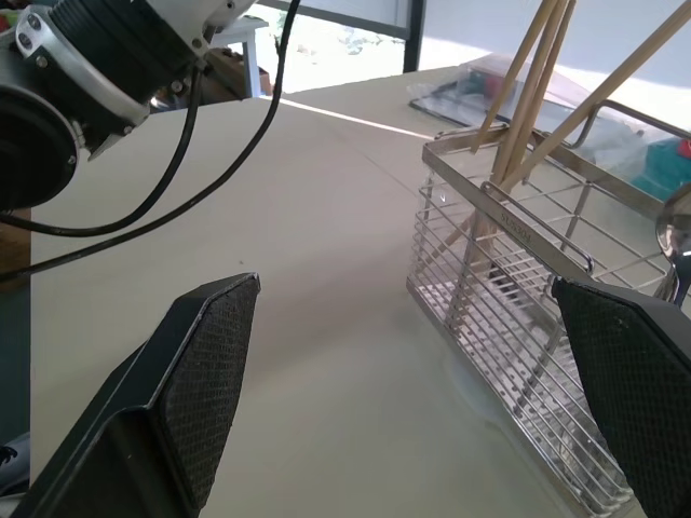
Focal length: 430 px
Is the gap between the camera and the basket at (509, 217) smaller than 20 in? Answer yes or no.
Yes
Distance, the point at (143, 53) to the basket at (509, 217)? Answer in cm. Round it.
Just about 20 cm.
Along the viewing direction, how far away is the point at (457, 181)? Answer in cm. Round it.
It's 26 cm away.
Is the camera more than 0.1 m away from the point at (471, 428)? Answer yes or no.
Yes
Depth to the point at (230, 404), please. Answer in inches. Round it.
Maybe 3 in.
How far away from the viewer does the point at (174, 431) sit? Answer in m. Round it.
Approximately 0.06 m.
